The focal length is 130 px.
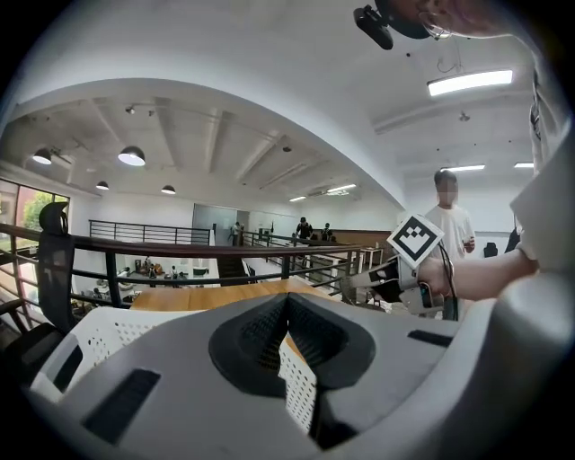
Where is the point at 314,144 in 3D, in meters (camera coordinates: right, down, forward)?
(0.328, -0.944, 1.362)

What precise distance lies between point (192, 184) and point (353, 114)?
246.27 inches

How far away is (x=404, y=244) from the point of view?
0.564 ft

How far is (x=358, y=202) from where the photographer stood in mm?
5021

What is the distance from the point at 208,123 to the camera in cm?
271.2

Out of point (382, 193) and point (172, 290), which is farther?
point (382, 193)

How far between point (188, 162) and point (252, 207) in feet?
11.53

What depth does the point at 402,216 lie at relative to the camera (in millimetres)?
3810

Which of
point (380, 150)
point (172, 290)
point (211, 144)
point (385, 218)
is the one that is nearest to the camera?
point (172, 290)

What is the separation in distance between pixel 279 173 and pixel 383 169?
3.71 m

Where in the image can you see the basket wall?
(99,337)

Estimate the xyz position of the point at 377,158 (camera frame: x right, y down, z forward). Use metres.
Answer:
(1.875, -1.420, 2.269)

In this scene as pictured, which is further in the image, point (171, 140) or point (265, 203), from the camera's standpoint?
point (265, 203)

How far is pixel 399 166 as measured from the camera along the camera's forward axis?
323.0cm

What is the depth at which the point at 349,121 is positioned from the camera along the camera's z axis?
172.9 centimetres

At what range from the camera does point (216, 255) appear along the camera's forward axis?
814mm

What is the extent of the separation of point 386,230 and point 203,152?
7114mm

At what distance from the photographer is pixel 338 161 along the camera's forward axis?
164.6 centimetres
